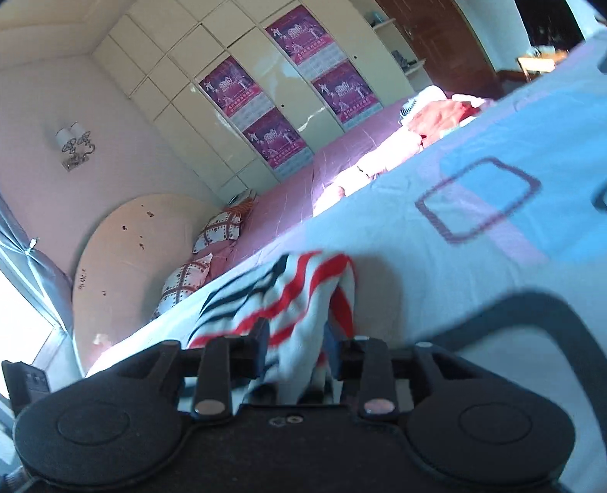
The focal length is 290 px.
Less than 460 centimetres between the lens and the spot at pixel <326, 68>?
Yes.
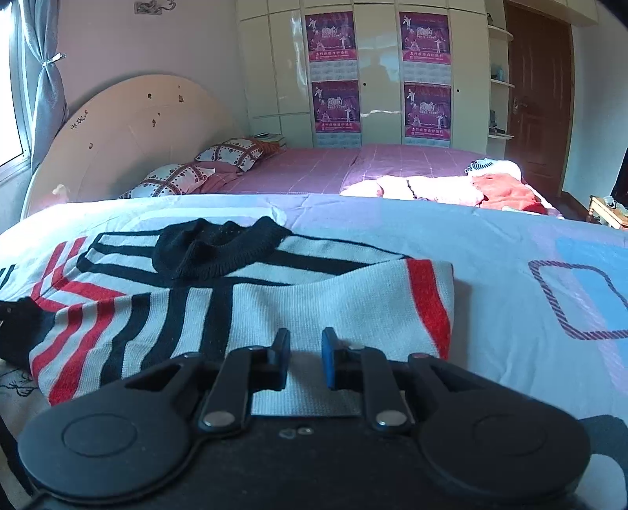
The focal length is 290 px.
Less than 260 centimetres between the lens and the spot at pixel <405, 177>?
Yes.
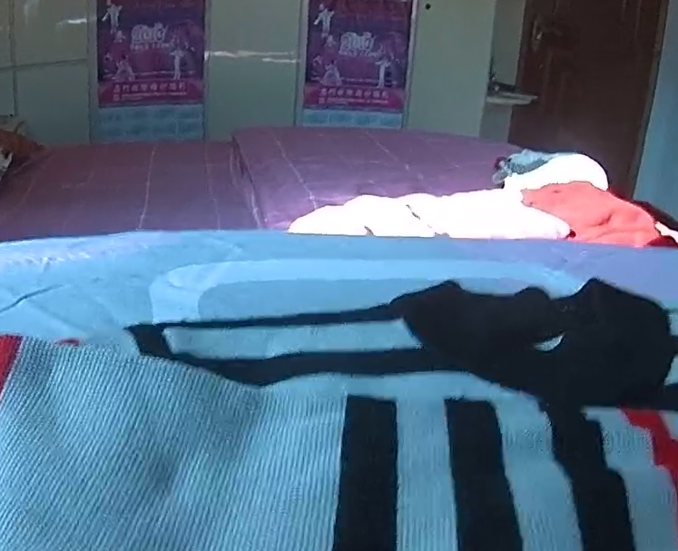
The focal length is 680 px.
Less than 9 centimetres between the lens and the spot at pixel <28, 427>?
No.
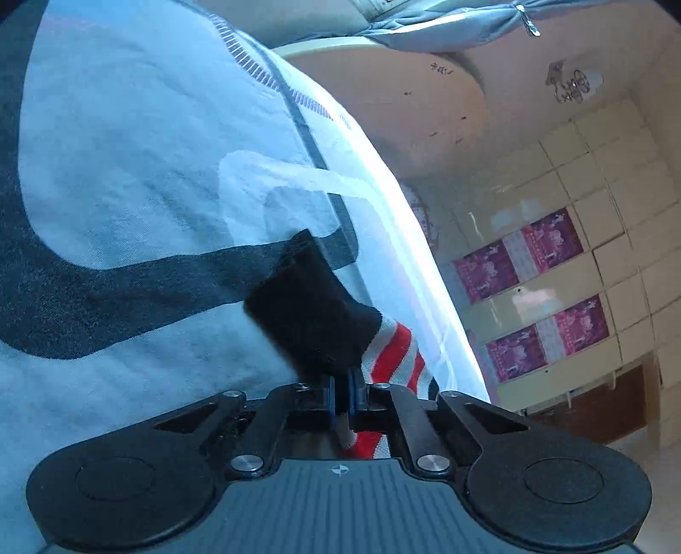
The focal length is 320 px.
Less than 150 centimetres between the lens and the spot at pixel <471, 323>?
No.
